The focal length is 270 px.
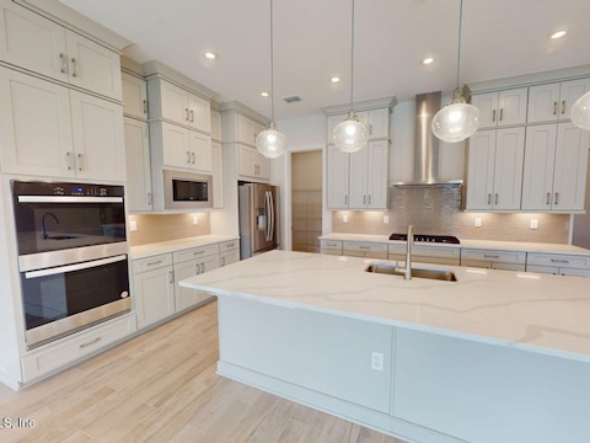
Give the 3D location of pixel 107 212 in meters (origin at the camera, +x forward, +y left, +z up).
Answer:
(2.50, 1.66, 0.08)

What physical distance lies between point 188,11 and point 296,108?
2.22m

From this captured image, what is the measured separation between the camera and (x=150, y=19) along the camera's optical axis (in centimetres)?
221

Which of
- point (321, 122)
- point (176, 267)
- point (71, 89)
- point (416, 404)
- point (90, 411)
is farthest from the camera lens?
point (321, 122)

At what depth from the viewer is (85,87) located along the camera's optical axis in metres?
2.35

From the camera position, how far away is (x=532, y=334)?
101 centimetres

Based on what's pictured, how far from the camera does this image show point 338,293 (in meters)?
1.52

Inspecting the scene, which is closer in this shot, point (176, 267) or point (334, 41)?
point (334, 41)

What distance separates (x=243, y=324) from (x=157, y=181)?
2024 millimetres

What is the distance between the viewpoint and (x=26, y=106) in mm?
2026

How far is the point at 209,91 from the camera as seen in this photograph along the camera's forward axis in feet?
11.7

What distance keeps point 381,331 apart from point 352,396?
1.66ft

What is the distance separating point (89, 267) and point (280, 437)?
79.8 inches

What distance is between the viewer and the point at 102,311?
248 centimetres

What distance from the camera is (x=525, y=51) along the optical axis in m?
2.37

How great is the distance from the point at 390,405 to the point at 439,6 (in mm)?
2776

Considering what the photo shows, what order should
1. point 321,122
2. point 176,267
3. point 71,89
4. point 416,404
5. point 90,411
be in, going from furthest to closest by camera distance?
point 321,122
point 176,267
point 71,89
point 90,411
point 416,404

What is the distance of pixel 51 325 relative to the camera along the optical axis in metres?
2.17

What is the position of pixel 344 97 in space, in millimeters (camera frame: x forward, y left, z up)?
(3644, -718, 1714)

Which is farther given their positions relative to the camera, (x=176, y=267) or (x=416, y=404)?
(x=176, y=267)

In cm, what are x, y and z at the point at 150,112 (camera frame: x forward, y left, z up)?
(312, 160, 123)

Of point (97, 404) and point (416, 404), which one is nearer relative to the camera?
point (416, 404)

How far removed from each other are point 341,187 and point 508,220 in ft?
7.53
